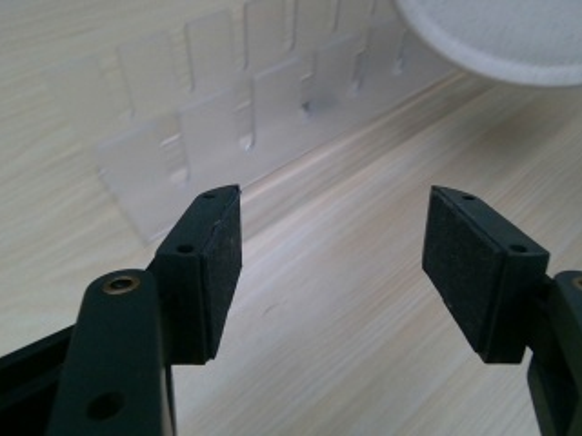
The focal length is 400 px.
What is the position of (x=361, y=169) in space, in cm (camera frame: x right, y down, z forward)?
(4.3, -2.9, 24.0)

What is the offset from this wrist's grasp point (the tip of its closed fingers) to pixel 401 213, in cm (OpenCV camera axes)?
(4.7, -0.5, 10.8)

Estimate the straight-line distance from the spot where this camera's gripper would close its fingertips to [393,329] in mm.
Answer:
90

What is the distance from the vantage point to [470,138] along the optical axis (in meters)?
0.26

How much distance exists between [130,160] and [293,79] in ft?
0.29

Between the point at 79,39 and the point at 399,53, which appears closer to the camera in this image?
the point at 399,53

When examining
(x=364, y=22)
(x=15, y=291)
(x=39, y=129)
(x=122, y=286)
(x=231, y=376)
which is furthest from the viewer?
(x=364, y=22)

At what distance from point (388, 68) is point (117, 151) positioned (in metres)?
0.17

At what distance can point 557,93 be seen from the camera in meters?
0.28

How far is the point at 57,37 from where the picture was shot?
13.38 inches

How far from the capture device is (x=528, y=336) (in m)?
0.07

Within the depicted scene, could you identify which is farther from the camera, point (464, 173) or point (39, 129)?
point (39, 129)

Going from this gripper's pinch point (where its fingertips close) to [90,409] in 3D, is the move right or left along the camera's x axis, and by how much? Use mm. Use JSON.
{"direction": "left", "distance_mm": 39}

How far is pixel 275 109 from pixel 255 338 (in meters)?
0.11

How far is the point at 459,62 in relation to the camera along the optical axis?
191mm

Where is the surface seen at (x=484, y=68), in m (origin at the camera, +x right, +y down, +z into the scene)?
(0.095, -0.074, 0.189)

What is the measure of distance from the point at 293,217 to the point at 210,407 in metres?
0.10

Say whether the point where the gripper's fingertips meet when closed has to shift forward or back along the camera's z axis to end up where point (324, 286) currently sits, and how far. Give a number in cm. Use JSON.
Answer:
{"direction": "forward", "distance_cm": 8.3}

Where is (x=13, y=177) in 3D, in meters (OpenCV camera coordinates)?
(-0.165, -0.024, 0.242)

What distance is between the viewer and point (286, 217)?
21.9cm

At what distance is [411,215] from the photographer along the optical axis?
0.22 meters

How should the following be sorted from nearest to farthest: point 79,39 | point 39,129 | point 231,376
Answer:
point 231,376, point 39,129, point 79,39

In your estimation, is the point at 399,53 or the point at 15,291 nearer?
the point at 15,291

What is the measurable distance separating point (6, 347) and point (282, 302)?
123mm

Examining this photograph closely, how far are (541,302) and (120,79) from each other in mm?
216

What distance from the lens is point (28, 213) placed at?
22.5cm

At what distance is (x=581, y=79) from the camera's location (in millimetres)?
178
